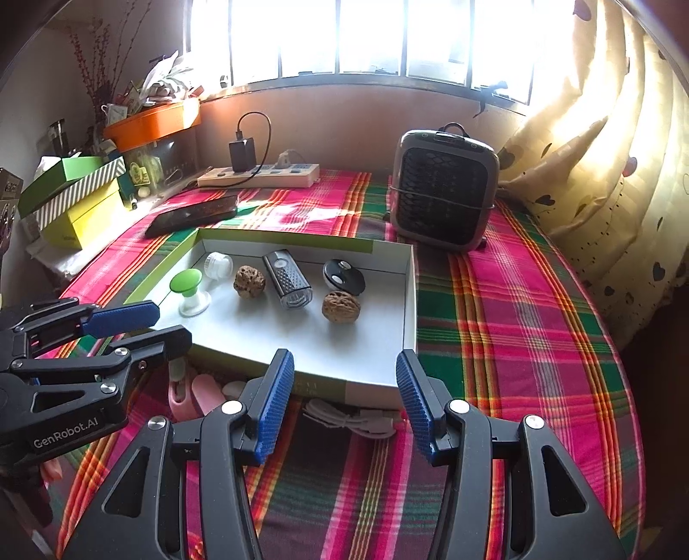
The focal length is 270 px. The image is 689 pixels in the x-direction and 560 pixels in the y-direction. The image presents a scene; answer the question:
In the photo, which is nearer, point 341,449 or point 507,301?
point 341,449

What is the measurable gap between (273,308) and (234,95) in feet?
1.991

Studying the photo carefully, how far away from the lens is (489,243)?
32.6 centimetres

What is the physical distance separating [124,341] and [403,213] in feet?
0.939

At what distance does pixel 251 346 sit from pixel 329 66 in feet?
1.908

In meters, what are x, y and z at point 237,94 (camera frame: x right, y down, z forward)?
(-0.265, -0.491, 0.495)

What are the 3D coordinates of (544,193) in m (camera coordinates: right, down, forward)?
(0.397, -0.189, 0.386)

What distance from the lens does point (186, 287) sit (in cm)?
20.3

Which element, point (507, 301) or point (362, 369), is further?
point (507, 301)

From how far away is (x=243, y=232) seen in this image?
0.267 m

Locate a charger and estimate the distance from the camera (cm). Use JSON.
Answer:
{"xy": [243, 155], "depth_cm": 44.7}

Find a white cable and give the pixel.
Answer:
(353, 420)

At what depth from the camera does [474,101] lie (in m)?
0.385

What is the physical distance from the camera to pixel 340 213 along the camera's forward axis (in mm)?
368

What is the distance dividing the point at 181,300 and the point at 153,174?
0.480 meters

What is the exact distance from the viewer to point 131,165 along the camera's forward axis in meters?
0.469

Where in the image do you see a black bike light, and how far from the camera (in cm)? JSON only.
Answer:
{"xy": [287, 279], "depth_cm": 22.1}

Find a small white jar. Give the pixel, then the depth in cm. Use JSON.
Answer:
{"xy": [218, 264], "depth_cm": 24.0}

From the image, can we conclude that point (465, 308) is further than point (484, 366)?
Yes

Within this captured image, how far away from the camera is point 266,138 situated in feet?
1.811

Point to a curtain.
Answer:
[603, 172]

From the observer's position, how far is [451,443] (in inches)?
2.54

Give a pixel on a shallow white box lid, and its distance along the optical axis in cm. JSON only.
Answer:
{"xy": [302, 340], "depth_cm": 20.3}
